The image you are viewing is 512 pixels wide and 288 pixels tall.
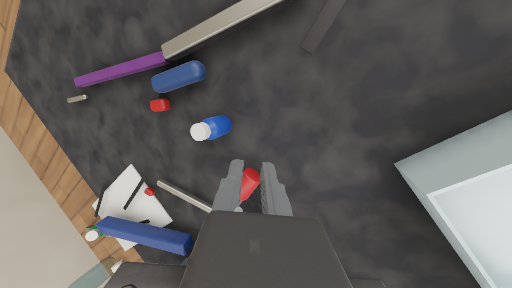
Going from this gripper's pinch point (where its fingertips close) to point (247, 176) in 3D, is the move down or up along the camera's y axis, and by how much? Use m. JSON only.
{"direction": "down", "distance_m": 0.021}

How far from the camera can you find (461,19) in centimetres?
16.0

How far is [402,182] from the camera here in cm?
20.7

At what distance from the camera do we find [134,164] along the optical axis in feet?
1.165

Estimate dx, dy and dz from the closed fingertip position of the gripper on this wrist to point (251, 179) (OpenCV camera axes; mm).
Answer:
(-2, 25, 76)

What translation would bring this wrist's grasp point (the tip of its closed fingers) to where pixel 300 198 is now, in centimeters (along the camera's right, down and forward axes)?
(6.7, 5.4, 8.8)

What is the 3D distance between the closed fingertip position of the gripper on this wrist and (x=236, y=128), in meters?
0.107

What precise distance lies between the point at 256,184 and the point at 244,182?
1.7 cm

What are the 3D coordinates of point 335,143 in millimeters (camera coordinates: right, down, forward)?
(97, -1, 221)

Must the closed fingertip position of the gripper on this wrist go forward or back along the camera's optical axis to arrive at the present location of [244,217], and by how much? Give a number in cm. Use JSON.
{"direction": "back", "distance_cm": 12.1}

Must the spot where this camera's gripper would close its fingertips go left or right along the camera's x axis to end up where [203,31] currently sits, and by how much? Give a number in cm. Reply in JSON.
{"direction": "left", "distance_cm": 6.1}

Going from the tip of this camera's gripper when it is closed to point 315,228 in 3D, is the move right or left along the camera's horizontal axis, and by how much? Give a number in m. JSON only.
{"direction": "right", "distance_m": 0.018}

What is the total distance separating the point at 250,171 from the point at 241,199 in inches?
1.68

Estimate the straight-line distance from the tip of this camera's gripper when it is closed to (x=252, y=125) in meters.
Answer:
0.097

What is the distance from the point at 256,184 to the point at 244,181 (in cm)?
1.7

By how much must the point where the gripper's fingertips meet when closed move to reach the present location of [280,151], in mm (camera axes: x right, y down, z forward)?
(37, -13, 80)

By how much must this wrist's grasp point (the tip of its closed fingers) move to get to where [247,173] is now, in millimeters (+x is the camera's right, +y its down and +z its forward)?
(-8, 17, 81)

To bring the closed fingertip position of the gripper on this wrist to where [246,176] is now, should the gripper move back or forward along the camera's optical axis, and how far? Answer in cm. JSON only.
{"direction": "forward", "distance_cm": 7.7}

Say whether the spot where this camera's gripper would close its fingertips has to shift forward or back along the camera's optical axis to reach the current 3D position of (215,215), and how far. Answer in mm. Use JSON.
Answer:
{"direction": "back", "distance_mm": 122}

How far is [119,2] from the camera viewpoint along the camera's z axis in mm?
273
